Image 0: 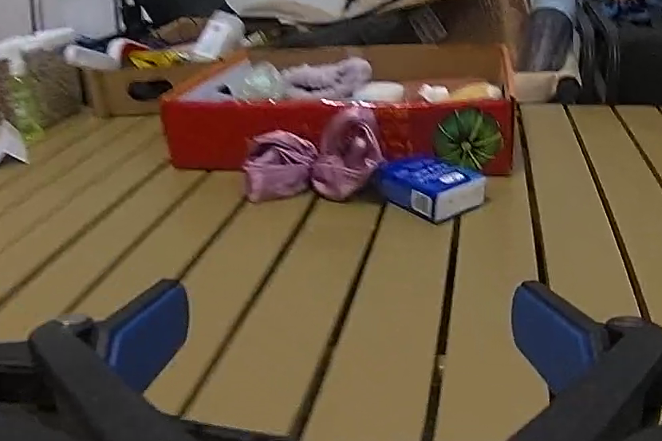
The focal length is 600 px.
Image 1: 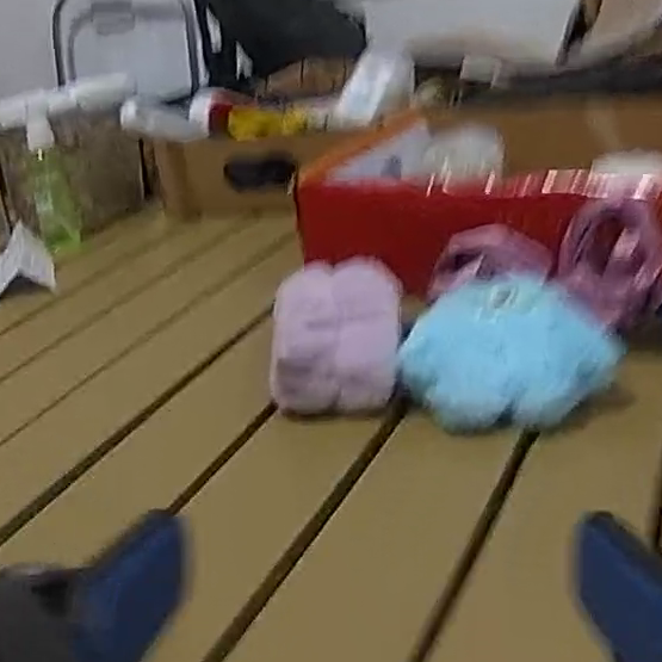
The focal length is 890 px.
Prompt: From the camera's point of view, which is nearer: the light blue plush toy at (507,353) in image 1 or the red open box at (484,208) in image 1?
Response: the light blue plush toy

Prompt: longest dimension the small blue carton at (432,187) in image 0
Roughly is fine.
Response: about 84 millimetres

